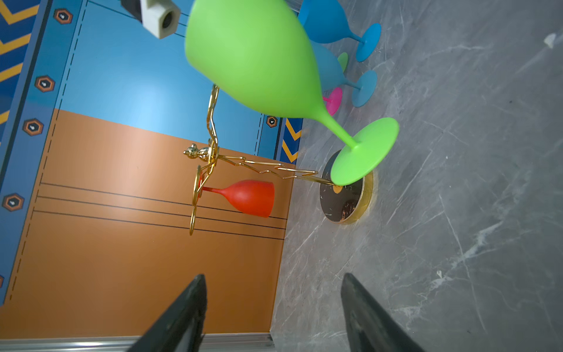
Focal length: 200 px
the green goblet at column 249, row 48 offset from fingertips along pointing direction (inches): 3.8
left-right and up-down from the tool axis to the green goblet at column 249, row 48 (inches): 0.6 left / 3.9 up
